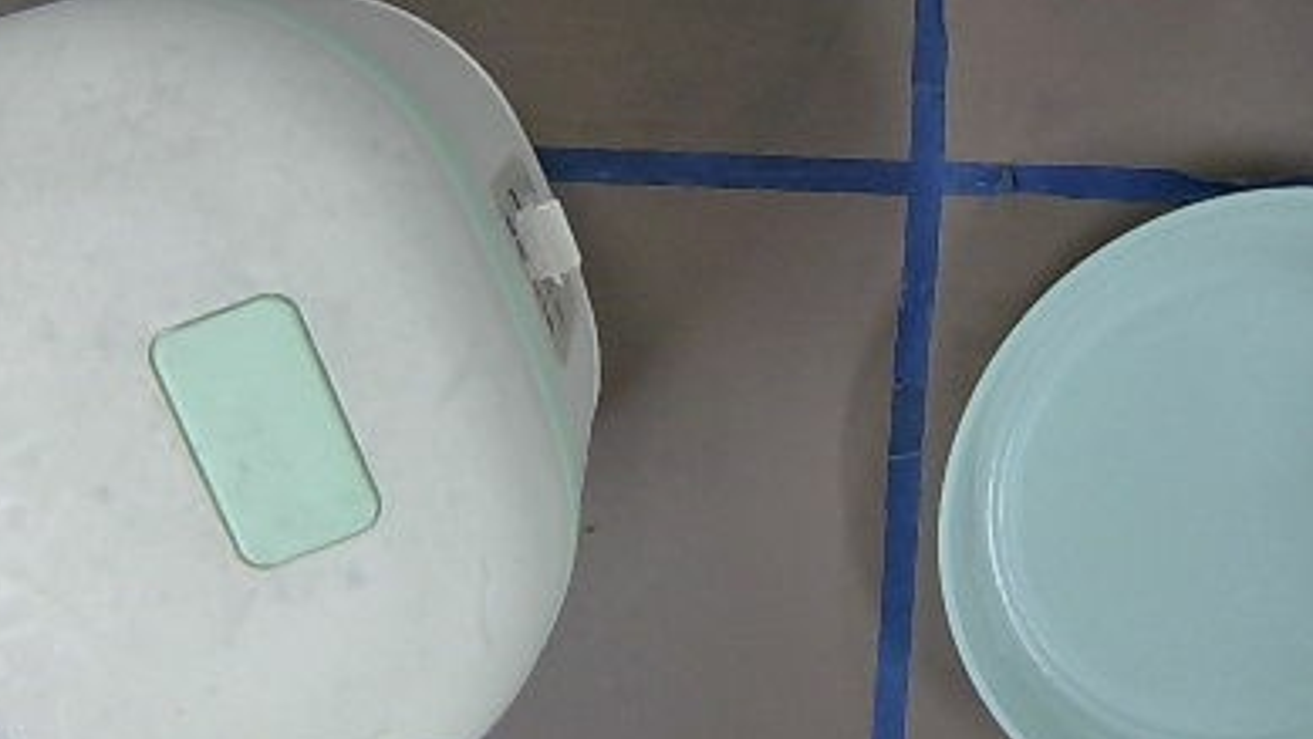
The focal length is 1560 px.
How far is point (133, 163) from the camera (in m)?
0.259
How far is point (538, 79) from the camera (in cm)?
44.4
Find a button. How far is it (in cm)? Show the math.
Pixel: (264, 430)
Endpoints: (214, 311), (320, 552)
Size in the image = sqrt((320 - 214)^2 + (552 - 311)^2) = 263 px
Actual size: about 4.6 cm
Depth = focal length * actual size / size in the image = 1560 * 4.6 / 263 = 27.3 cm
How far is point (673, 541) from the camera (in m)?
0.471
